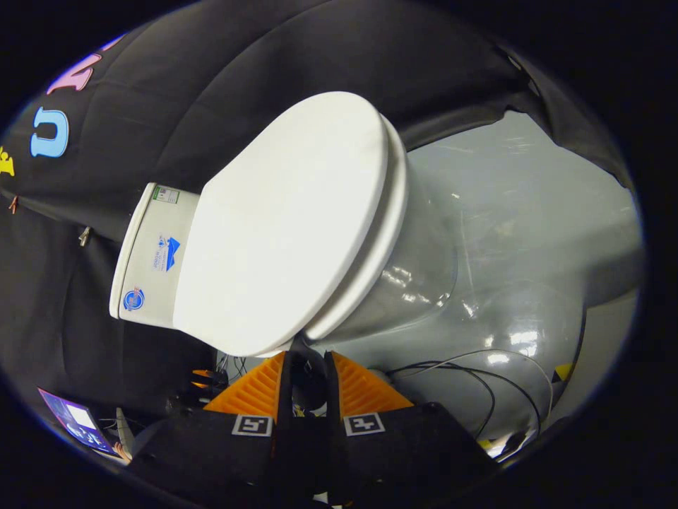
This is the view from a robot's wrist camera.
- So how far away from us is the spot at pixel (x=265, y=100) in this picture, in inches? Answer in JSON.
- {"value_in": 16.2}
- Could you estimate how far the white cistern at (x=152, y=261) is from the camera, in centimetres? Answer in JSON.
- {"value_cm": 35.6}
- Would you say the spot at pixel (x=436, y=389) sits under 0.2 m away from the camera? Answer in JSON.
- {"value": false}
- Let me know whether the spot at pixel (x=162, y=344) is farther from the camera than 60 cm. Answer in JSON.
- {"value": true}
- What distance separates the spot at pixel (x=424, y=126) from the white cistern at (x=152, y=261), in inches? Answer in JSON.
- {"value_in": 28.1}
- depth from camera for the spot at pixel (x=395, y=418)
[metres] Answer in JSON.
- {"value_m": 0.064}
